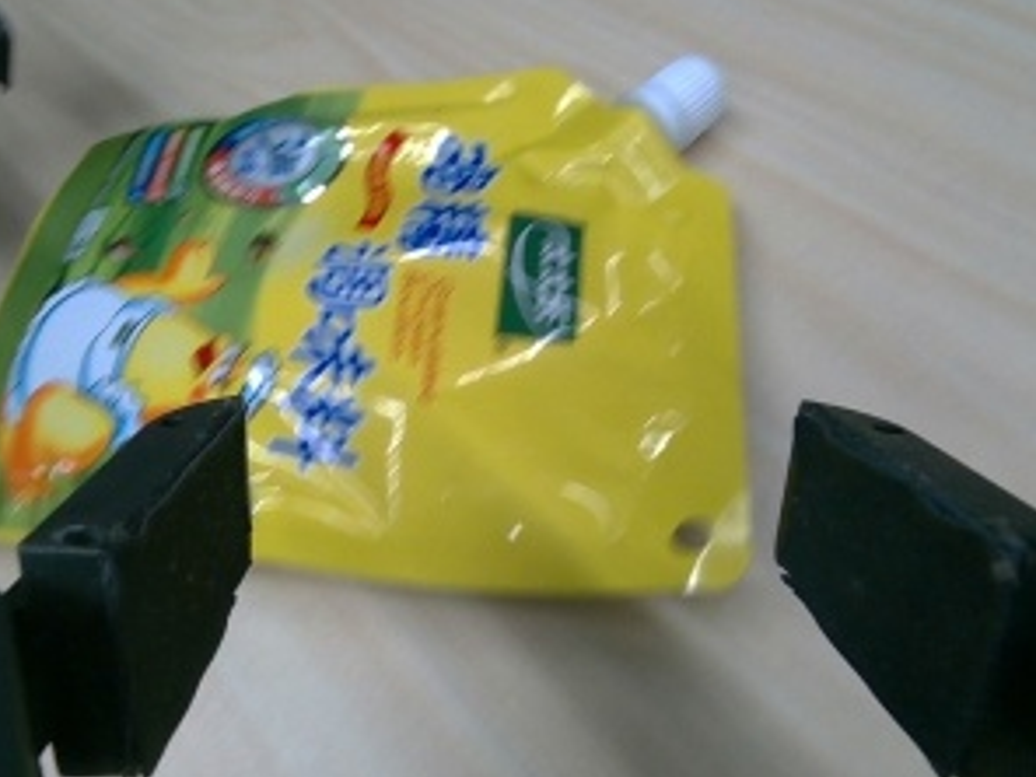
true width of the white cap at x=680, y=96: 2.1 centimetres
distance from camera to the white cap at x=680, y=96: 20.6 centimetres
